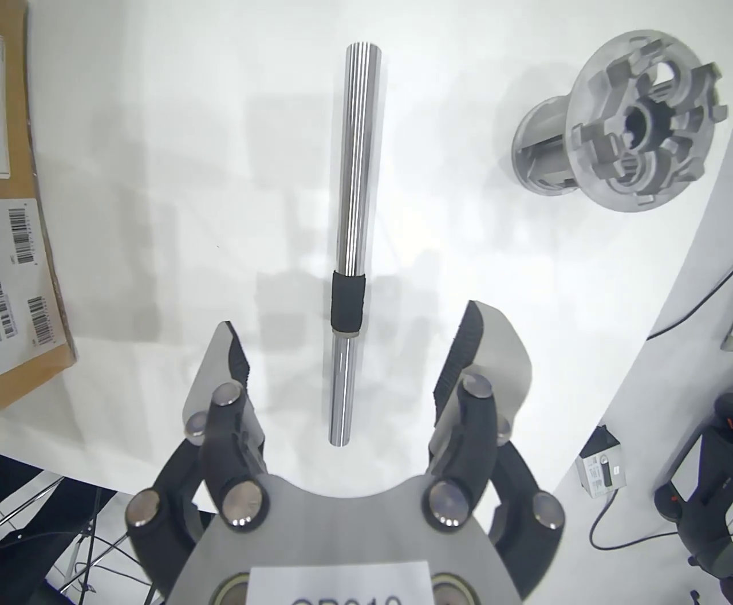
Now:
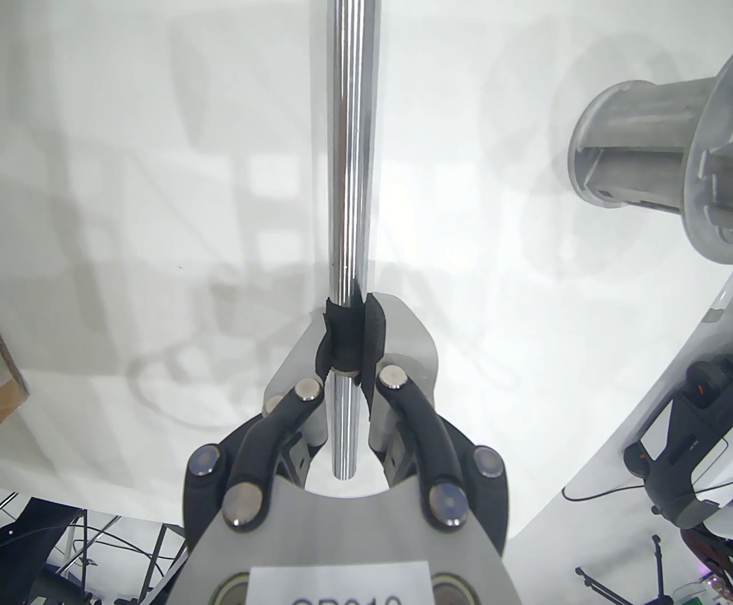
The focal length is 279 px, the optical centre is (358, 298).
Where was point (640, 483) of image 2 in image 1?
[673, 529]
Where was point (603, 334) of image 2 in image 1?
[570, 309]
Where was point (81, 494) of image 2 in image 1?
[103, 469]
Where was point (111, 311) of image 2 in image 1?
[161, 284]
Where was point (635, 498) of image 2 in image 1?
[670, 548]
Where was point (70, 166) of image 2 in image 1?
[146, 169]
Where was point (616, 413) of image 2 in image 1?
[599, 394]
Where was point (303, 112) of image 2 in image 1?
[313, 132]
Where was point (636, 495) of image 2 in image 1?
[670, 544]
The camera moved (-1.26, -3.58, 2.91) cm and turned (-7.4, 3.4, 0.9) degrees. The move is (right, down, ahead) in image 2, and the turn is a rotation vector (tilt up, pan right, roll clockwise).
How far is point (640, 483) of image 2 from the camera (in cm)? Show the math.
Match in image 1: (673, 529)
Lens distortion: too large to triangulate
Depth by eye ≈ 122.8 cm
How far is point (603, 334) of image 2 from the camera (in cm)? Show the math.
Match in image 1: (570, 309)
Lens distortion: too large to triangulate
Depth by eye ≈ 14.3 cm
